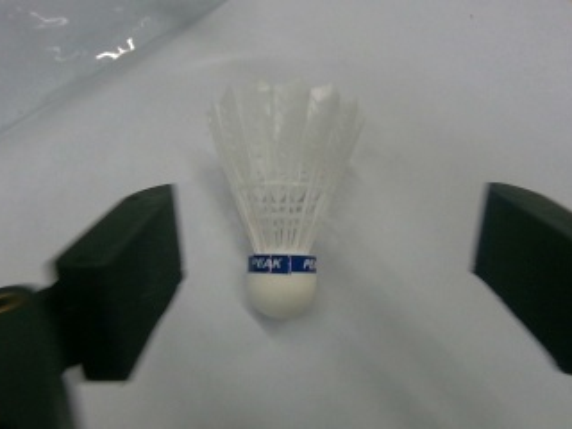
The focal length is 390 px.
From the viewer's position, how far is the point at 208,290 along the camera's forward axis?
0.530 feet

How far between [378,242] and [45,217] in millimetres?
150

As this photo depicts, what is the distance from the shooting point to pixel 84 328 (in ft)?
0.225

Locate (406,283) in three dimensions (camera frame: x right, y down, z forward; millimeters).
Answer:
(50, 28, 158)

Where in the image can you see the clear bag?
(31, 54)

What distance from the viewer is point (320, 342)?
0.150 meters

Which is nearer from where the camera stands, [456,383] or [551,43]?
[456,383]

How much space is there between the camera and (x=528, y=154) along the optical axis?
7.10 inches

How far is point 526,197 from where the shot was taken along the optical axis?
8.7cm

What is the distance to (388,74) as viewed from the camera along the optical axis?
0.207 meters

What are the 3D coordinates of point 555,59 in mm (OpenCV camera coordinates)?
(147, -85, 205)

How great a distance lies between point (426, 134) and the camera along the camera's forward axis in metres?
0.188

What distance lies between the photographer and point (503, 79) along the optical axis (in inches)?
7.90

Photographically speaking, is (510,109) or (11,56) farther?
(11,56)

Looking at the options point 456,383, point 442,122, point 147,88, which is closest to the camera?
point 456,383

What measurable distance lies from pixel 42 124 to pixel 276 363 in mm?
170

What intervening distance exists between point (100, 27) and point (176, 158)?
0.360 ft

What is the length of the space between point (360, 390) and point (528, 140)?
14.2 cm

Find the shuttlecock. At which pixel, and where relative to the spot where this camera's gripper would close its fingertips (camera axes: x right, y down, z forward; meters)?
(285, 233), offset (-0.014, 0.001, 0.044)
